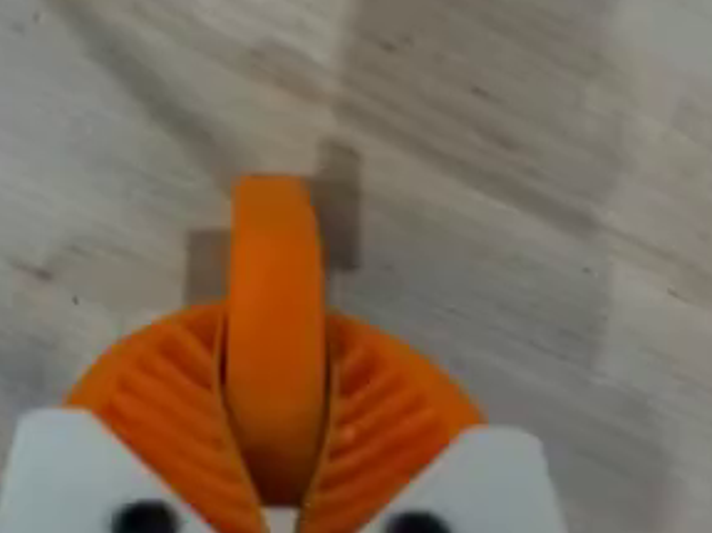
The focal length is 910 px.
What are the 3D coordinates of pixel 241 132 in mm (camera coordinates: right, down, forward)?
(-30, -34, 232)

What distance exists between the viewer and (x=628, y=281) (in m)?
0.251

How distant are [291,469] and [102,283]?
0.099 m

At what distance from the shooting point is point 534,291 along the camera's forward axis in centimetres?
25.1

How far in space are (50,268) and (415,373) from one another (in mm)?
116

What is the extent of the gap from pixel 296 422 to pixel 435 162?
0.090m

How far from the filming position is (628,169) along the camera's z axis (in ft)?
0.785

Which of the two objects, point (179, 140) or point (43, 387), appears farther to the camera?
point (43, 387)

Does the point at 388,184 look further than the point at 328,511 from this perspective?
Yes

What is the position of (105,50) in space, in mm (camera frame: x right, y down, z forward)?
(-63, -54, 223)

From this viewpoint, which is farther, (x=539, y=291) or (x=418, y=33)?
(x=539, y=291)

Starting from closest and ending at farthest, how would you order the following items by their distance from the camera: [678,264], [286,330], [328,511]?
[328,511] < [286,330] < [678,264]

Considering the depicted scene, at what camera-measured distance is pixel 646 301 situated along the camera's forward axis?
25.3cm

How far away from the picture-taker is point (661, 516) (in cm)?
27.9

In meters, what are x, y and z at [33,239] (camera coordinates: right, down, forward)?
(-0.088, -0.008, 0.241)

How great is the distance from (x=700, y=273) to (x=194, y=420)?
150mm

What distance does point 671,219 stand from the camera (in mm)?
244

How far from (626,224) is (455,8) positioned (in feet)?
0.237

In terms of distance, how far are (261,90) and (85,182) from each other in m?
0.053

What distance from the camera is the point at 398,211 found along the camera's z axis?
24.1 cm

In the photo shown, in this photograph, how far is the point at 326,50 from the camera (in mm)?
225

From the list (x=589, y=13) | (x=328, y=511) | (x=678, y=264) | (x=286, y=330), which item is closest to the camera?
(x=328, y=511)

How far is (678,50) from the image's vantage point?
8.99 inches
